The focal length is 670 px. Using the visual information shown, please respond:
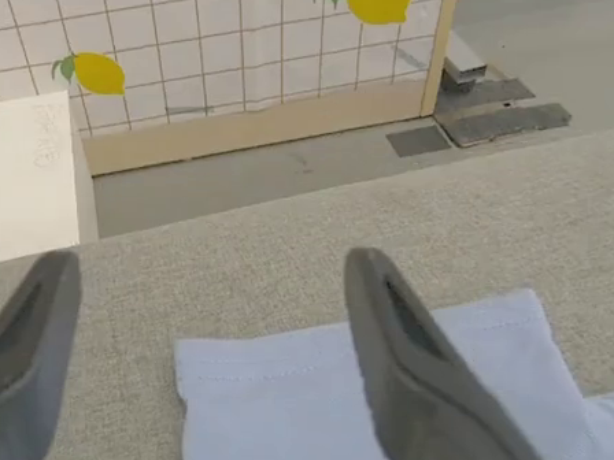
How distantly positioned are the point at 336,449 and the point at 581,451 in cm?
8.2

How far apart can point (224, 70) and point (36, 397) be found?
30.04 inches

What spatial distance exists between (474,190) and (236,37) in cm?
50.5

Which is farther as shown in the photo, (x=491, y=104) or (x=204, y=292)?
(x=491, y=104)

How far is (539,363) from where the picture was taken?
0.881 ft

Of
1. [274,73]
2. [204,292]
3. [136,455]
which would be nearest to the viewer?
[136,455]

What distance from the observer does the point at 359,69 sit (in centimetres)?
87.3

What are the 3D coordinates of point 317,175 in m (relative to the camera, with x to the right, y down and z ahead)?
(0.011, -0.072, 0.884)

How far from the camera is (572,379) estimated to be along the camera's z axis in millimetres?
264

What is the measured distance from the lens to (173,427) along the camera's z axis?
0.240 m

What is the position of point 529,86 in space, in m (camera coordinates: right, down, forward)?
(0.319, -0.211, 1.044)

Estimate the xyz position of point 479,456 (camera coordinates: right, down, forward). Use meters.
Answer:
(0.017, 0.023, 0.072)

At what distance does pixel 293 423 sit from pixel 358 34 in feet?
2.197

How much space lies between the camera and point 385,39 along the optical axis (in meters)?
0.854

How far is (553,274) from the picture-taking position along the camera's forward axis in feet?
0.997

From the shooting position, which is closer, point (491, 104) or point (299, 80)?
point (299, 80)

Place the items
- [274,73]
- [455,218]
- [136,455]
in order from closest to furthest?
1. [136,455]
2. [455,218]
3. [274,73]

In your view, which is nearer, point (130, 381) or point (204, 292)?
point (130, 381)

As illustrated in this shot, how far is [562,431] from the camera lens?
248 millimetres

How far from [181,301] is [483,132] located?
0.748 metres

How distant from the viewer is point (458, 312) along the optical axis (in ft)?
0.934

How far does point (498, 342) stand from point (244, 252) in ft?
0.372

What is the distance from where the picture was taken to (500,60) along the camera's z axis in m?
1.089
